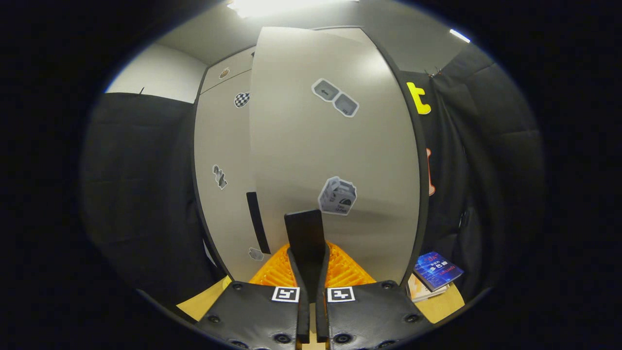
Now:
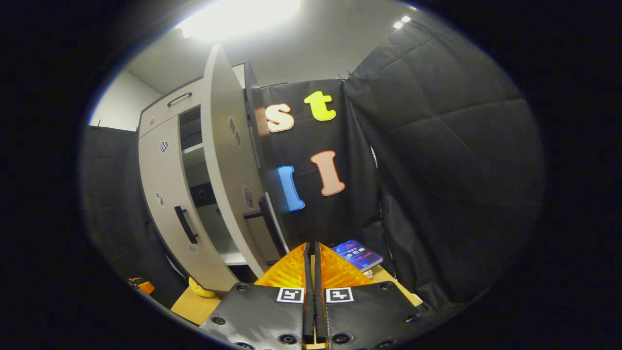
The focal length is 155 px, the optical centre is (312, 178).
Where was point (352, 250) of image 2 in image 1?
[434, 263]
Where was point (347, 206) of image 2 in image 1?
[430, 213]
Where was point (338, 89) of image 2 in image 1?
[428, 84]
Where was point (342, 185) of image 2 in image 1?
[432, 189]
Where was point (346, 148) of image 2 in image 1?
[440, 148]
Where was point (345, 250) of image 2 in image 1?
[428, 263]
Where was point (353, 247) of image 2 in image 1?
[435, 259]
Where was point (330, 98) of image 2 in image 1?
[423, 91]
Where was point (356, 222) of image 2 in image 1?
[433, 232]
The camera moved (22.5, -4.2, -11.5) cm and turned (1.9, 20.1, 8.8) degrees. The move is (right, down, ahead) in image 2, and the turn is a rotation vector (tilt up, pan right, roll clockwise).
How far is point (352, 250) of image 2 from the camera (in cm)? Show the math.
Same point in image 1: (434, 263)
Lens distortion: too large to triangulate
Estimated depth ~ 69.3 cm
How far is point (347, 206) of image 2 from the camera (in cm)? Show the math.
Same point in image 1: (430, 213)
Lens distortion: too large to triangulate
Estimated depth ~ 106.0 cm
